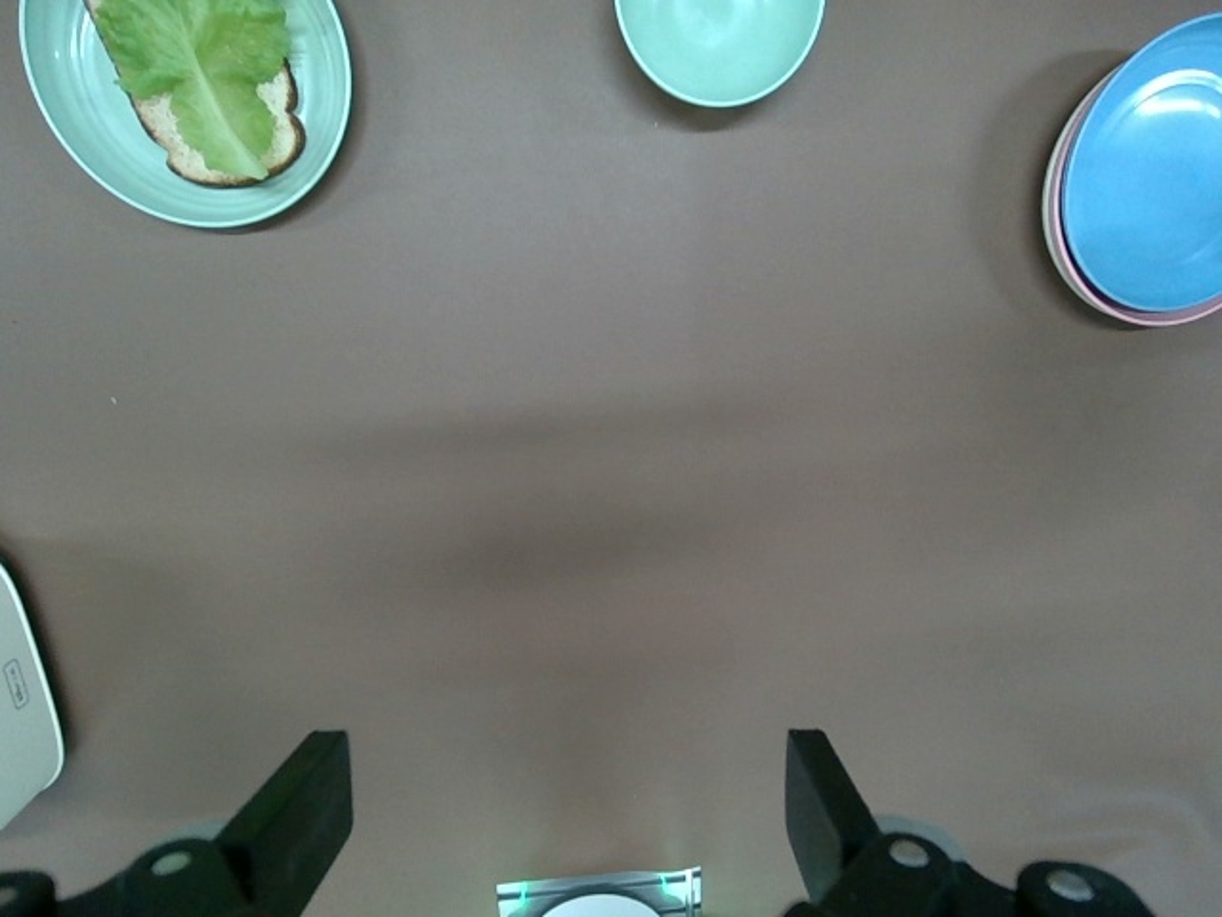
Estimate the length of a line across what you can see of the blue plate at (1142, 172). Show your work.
Real size ≈ 18.2 cm
Opposite edges: (1141, 48), (1141, 308)
Apparent size = 308 - 48 = 260 px
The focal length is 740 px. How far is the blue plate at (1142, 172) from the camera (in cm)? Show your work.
Distance from the camera = focal length × real size / apparent size = 740 × 18.2 / 260 = 51.8 cm
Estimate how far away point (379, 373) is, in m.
0.554
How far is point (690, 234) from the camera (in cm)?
54.7
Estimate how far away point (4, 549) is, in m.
0.567
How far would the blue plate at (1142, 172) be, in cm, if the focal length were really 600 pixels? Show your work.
Distance from the camera = focal length × real size / apparent size = 600 × 18.2 / 260 = 42.0 cm
